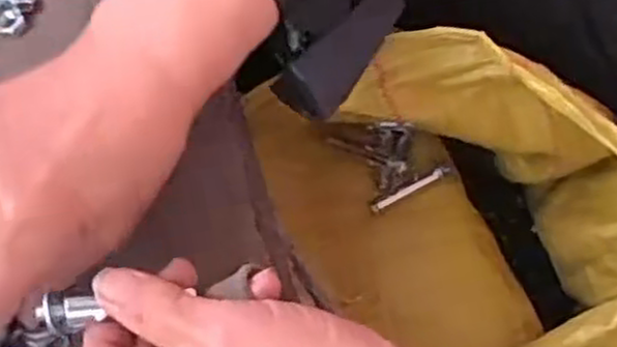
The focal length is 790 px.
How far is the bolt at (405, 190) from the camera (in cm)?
49.4
